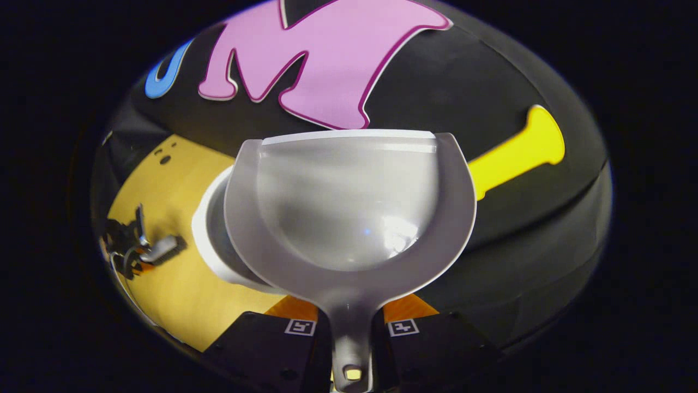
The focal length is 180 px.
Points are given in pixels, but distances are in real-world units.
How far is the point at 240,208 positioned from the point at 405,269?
139mm

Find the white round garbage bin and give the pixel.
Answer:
(210, 240)

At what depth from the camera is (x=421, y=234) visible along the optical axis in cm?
13.7

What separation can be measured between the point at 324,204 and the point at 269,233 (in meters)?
0.06

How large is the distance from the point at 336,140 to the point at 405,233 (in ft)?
0.35

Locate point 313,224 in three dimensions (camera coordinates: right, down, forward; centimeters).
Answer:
(-3.1, 2.2, 14.0)

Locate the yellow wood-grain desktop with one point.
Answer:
[163,273]

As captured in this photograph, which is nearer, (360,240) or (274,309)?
(274,309)

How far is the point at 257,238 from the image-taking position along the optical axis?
0.12m

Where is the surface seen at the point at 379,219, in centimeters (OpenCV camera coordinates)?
(2.4, 1.7, 14.0)

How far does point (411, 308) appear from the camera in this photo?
78mm

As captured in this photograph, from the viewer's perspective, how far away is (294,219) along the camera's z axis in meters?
0.14

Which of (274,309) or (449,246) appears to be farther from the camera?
(449,246)

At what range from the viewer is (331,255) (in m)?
0.14

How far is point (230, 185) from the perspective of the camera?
11.5 centimetres

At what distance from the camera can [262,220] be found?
0.14 m

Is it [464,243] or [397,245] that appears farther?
[397,245]

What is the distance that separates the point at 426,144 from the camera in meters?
0.14

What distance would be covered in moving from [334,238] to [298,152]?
0.293 ft
